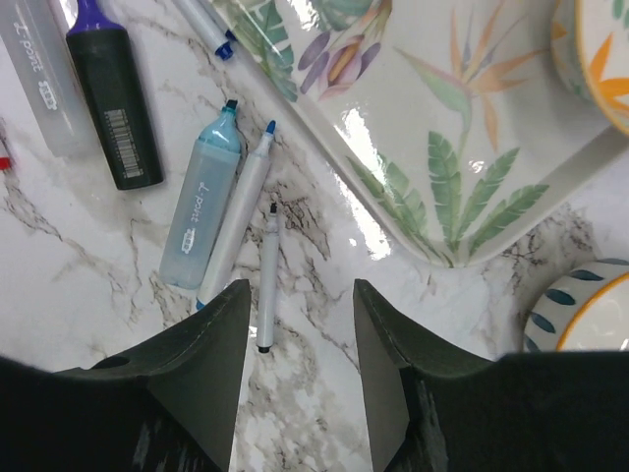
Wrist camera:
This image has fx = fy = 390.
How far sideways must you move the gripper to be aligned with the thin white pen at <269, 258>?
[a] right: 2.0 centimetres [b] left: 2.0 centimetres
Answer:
b
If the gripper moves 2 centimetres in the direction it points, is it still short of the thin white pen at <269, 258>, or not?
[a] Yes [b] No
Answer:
a
